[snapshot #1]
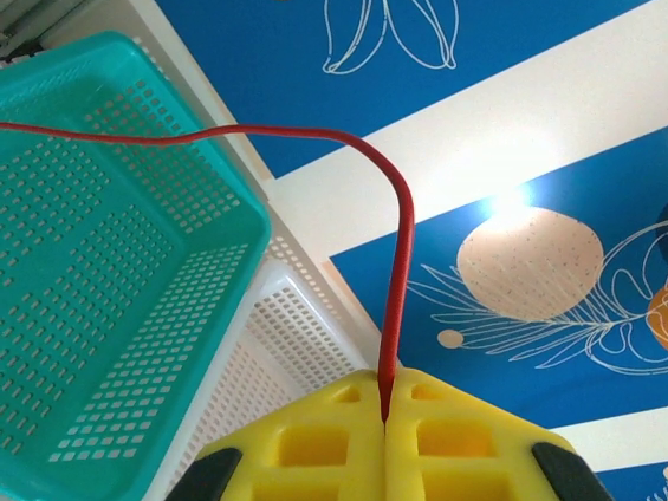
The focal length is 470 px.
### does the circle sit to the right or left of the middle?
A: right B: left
A

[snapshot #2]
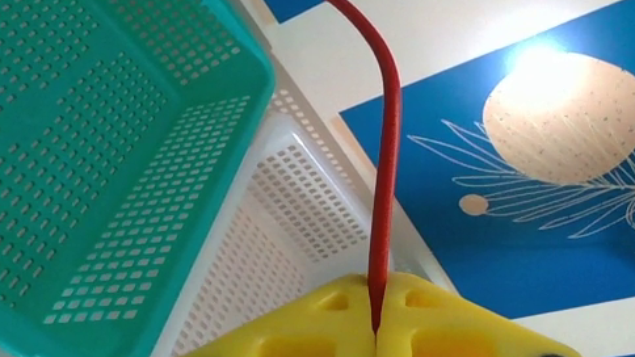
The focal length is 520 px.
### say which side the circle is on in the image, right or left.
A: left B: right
B

